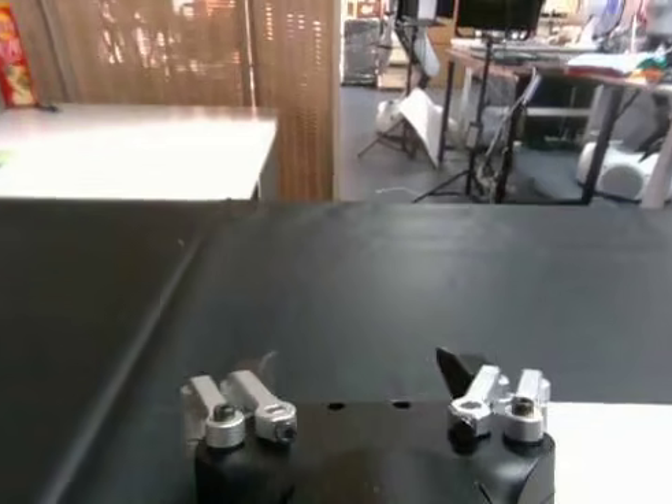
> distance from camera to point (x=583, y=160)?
~2.81 m
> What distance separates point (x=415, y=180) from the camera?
~2.97 m
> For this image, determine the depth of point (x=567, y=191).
~2.79 m
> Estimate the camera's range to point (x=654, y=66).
~1.58 m
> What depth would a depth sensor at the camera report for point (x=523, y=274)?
~0.42 m
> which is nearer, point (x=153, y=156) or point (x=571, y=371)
point (x=571, y=371)
